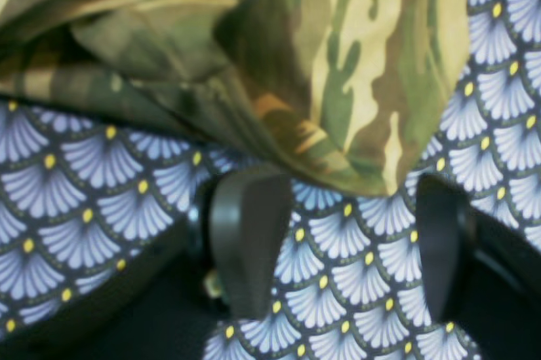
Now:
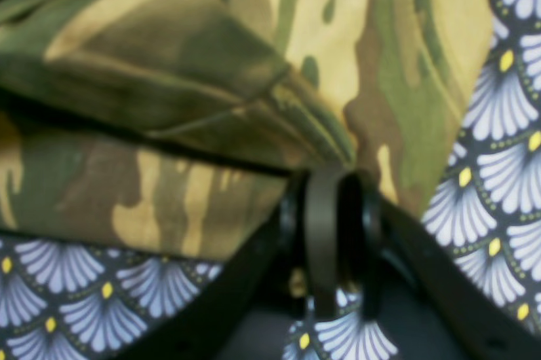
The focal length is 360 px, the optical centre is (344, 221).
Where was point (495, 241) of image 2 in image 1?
[501, 189]
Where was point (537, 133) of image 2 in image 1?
[532, 117]
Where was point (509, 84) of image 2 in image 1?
[515, 83]
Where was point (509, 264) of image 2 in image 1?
[509, 205]
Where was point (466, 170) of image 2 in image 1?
[486, 138]
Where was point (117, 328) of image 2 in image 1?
hidden
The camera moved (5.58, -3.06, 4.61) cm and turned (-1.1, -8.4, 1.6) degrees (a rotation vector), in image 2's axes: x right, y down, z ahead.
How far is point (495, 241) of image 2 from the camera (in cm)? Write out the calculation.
Same point in image 1: (501, 189)
Lens distortion: small
With the camera's turn undone = (501, 189) rotated by (1.1, 8.4, -1.6) degrees = (568, 174)
Shift in x = 568 - 495 = 73 px
Pixels from centre = 568 - 344 = 224 px
Depth = (focal length · move right - pixels from centre · move ahead) / shift = (360 · 5.58 - 224 · 4.61) / 73 = (2008.8 - 1032.64) / 73 = 976.16 / 73 = 13.4 cm
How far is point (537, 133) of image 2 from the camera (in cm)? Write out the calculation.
Same point in image 1: (532, 117)
Lens distortion: small
With the camera's turn undone = (532, 117) rotated by (1.1, 8.4, -1.6) degrees = (603, 93)
Shift in x = 603 - 537 = 66 px
Pixels from centre = 603 - 344 = 259 px
Depth = (focal length · move right - pixels from centre · move ahead) / shift = (360 · 5.58 - 259 · 4.61) / 66 = (2008.8 - 1193.99) / 66 = 814.81 / 66 = 12.3 cm
